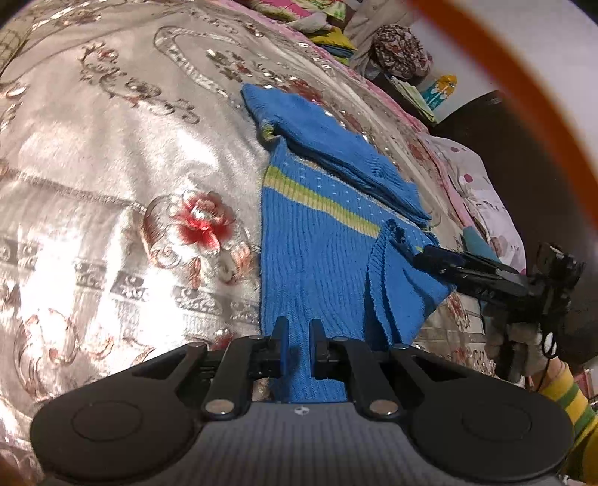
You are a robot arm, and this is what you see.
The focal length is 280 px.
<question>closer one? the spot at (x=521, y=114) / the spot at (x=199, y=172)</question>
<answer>spot at (x=199, y=172)</answer>
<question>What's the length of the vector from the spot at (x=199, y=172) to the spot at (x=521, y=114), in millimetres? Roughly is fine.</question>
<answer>1753</answer>
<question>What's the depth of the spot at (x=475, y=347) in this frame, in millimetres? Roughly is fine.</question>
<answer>409</answer>
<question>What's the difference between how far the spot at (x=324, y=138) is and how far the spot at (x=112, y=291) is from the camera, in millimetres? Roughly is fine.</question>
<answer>201</answer>
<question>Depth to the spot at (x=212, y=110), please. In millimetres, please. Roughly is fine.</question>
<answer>244</answer>
